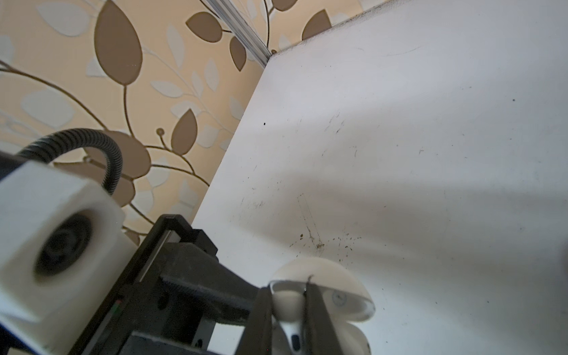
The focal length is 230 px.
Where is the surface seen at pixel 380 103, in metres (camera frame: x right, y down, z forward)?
(0.141, -0.102, 0.327)

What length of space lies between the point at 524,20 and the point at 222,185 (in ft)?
1.707

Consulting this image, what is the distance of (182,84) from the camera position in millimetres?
560

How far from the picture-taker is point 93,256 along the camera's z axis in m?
0.082

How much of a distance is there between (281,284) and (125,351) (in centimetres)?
7.1

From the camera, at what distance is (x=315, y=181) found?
0.343 metres

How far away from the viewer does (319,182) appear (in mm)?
337

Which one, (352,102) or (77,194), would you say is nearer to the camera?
(77,194)

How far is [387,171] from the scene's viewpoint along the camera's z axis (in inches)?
10.87

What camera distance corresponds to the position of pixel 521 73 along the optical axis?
0.228 m

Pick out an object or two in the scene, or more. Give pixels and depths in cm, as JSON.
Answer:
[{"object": "open case", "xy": [353, 345], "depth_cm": 9.6}, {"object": "raised lid", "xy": [323, 275], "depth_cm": 10.1}, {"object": "white earbud", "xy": [292, 339], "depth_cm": 9.3}]

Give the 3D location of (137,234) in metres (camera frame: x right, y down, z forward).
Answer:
(-0.326, 0.117, 0.517)

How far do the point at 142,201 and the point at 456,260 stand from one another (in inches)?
22.35

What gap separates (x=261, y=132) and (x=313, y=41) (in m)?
0.245

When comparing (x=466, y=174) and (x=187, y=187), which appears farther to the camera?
(x=187, y=187)

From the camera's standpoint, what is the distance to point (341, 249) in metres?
0.272

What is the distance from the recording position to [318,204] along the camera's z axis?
1.052 feet

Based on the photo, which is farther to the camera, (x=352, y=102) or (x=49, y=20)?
(x=49, y=20)
